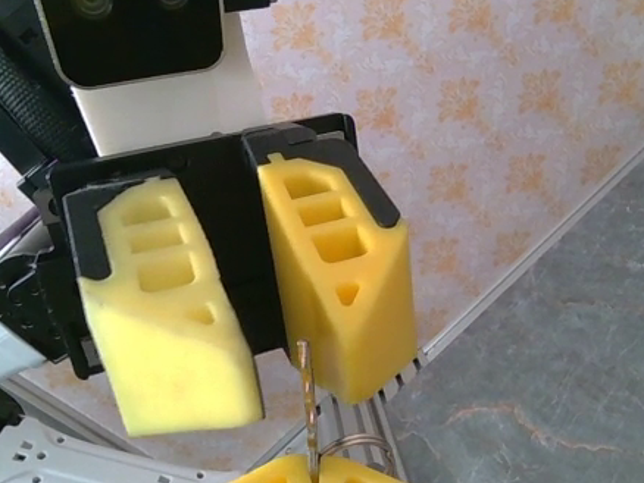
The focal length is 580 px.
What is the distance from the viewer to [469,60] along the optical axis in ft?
2.112

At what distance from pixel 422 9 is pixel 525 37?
0.395 feet

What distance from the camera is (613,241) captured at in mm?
543

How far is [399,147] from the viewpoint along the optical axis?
2.187ft

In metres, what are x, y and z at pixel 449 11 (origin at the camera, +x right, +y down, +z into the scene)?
(0.136, -0.246, 0.625)

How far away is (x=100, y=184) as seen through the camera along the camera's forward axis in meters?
0.149

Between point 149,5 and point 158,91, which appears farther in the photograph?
point 158,91

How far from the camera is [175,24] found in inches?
5.59

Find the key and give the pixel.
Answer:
(308,398)

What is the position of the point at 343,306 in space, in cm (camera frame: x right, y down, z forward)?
(0.4, 1.2, 10.7)

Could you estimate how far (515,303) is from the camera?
0.594 meters

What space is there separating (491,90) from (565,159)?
0.127m

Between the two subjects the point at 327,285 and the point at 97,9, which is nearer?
the point at 327,285

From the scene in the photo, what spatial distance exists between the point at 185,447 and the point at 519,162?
564mm

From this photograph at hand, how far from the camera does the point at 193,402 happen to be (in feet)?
0.349

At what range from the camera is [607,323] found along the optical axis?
18.89 inches

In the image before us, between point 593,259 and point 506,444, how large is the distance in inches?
7.87

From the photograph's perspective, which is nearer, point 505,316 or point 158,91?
point 158,91
